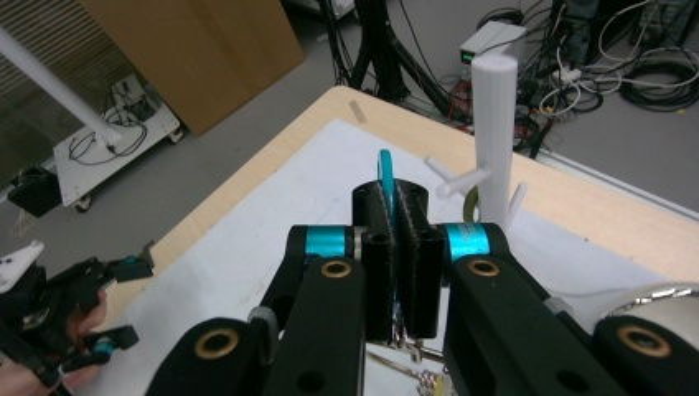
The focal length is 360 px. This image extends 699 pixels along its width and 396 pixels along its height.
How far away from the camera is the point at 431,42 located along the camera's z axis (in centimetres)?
177.5

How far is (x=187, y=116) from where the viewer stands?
178.7cm

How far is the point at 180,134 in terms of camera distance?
1901 millimetres

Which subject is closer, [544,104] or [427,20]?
[544,104]

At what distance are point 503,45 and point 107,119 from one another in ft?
7.03

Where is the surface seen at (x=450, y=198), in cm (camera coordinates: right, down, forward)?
(12.2, 0.2, 43.0)

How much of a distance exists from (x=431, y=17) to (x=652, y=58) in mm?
1030

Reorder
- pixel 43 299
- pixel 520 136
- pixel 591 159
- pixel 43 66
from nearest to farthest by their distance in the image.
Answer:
pixel 43 299
pixel 591 159
pixel 520 136
pixel 43 66

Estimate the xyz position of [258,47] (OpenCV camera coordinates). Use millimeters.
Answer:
(-463, -764, 1815)

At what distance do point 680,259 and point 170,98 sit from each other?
73.17 inches

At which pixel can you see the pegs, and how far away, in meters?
(460,182), 0.187 meters

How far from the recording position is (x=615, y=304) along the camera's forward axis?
231 mm

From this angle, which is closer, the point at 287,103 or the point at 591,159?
the point at 591,159

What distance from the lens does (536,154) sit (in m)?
1.16

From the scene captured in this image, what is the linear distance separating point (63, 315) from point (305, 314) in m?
0.41

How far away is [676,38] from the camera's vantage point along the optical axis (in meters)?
1.22

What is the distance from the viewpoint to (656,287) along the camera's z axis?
225 mm

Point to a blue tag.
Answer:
(383,177)

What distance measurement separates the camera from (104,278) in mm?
392
